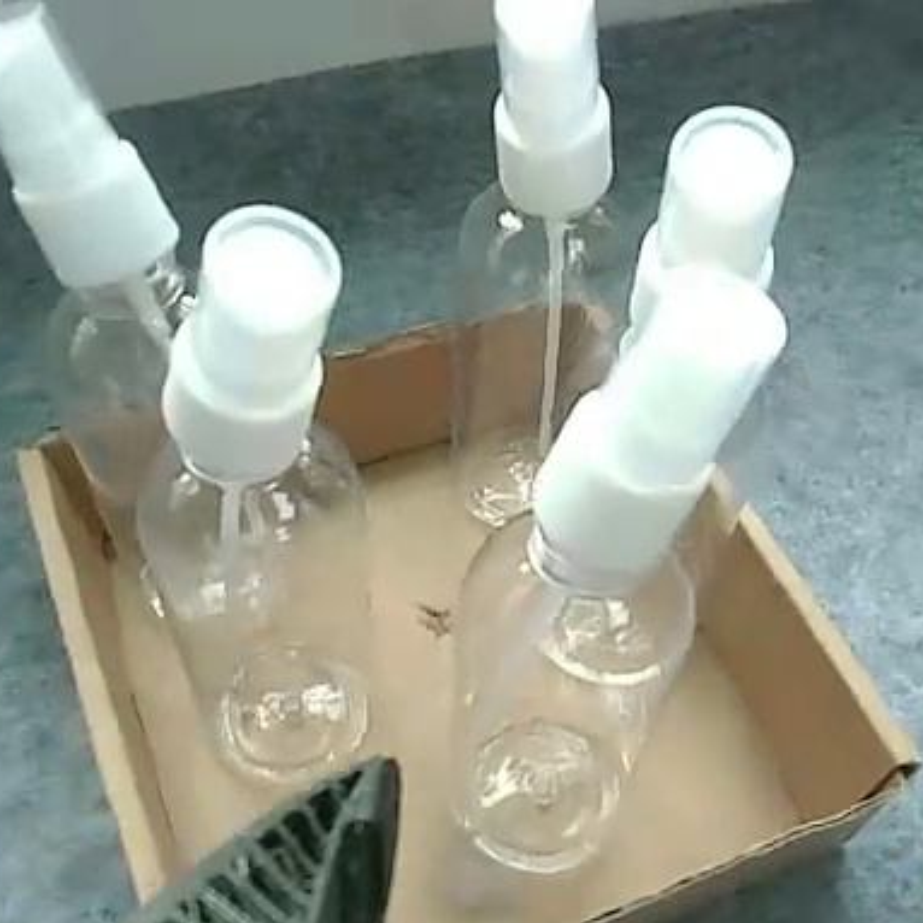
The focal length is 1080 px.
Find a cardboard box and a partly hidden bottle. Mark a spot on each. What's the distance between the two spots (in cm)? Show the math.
Cardboard box: pixel (779, 748), depth ≈ 26.3 cm
Partly hidden bottle: pixel (574, 613), depth ≈ 17.4 cm
Gap in the image plane ≈ 6.6 cm
Depth gap = 26.3 − 17.4 = 8.9 cm
Distance = √(gap in the image plane² + depth gap²) = √(6.6² + 8.9²) = 11.1 cm
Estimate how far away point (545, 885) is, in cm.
24.6
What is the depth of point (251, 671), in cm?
21.7
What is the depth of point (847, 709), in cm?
23.5
